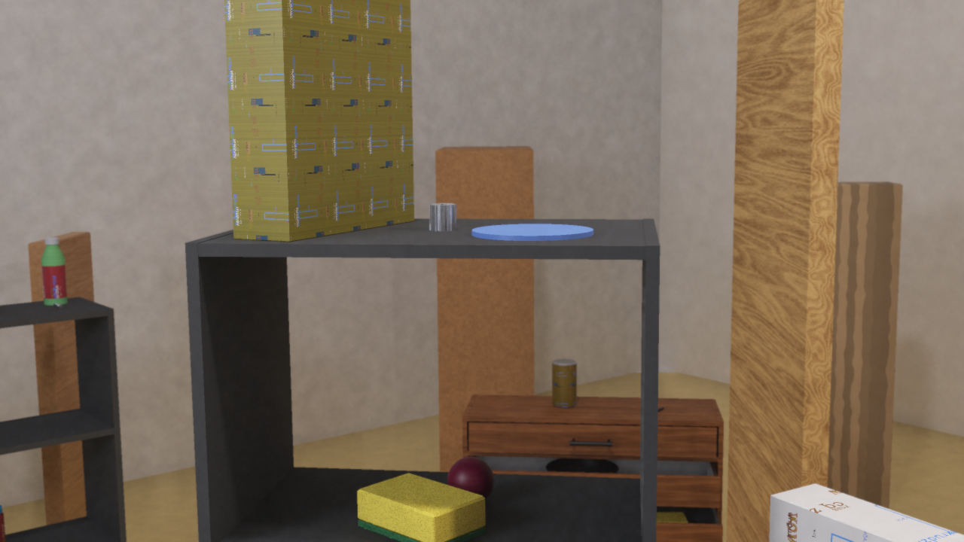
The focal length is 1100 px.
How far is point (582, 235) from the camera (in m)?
0.88
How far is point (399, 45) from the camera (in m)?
0.99
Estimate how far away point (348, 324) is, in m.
4.38
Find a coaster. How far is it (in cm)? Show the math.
Pixel: (532, 232)
Opposite edges: (472, 232), (593, 232)
Size in pixels = 593 - 472 = 121 px
Real size ≈ 9.7 cm
Distance = focal length × real size / size in pixels = 1100 × 9.7 / 121 = 88.2 cm
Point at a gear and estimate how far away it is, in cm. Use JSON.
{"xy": [443, 217], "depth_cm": 93.8}
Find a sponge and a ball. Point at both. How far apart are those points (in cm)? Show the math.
Sponge: pixel (421, 510), depth ≈ 89.3 cm
Ball: pixel (471, 476), depth ≈ 98.2 cm
Offset in the image plane ≈ 4.2 cm
Depth offset = 98.2 - 89.3 = 8.9 cm
Straight-line distance = √(offset in the image plane² + depth offset²) = √(4.2² + 8.9²) = 9.8 cm
